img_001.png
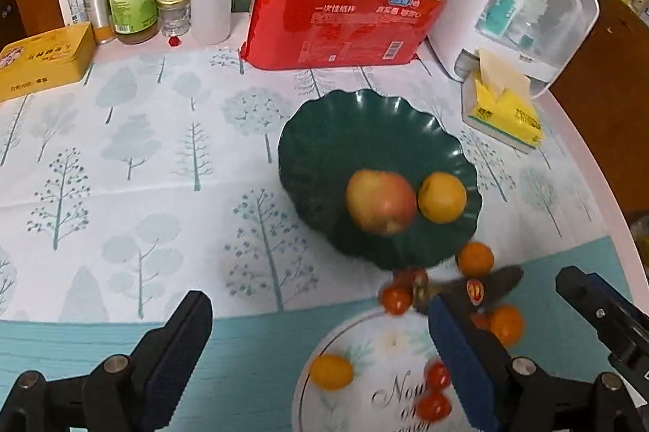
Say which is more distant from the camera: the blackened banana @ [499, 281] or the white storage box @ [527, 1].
white storage box
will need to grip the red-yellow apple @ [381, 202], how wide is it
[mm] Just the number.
65
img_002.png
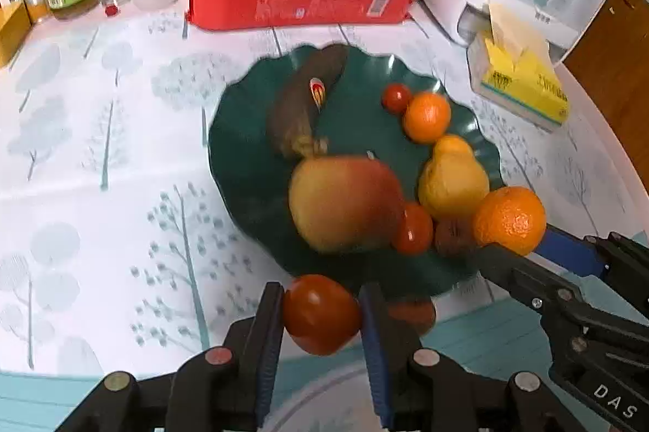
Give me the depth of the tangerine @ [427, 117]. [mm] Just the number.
254
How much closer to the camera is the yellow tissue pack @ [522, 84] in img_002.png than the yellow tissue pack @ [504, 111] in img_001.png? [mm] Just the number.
112
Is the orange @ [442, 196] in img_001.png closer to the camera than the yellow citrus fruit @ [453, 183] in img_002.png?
No.
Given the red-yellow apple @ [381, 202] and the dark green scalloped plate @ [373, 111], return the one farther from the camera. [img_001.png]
dark green scalloped plate
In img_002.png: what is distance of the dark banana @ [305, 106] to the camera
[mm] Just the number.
236
